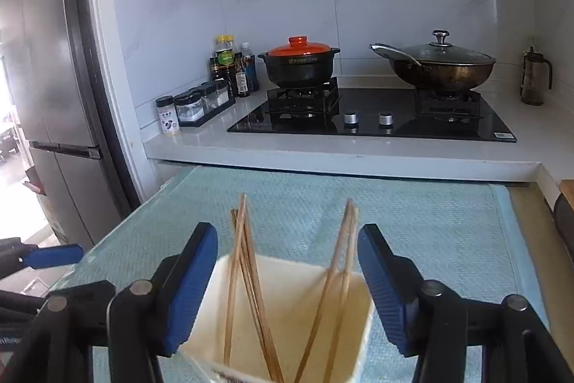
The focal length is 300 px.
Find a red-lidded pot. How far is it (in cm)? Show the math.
Location: (300, 63)
Opposite edges: (269, 78), (332, 48)
Apparent size = √((332 − 269)² + (78 − 48)²) = 70 px
True size ≈ 21.0 cm
Distance from the camera = focal length × true size ÷ apparent size = 300 × 21.0 ÷ 70 = 90.0 cm
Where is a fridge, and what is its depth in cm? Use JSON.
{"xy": [42, 54], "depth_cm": 81.3}
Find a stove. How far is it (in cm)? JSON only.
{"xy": [325, 109], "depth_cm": 86.5}
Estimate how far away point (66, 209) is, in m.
1.228
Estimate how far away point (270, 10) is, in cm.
112.1
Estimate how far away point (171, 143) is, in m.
0.816
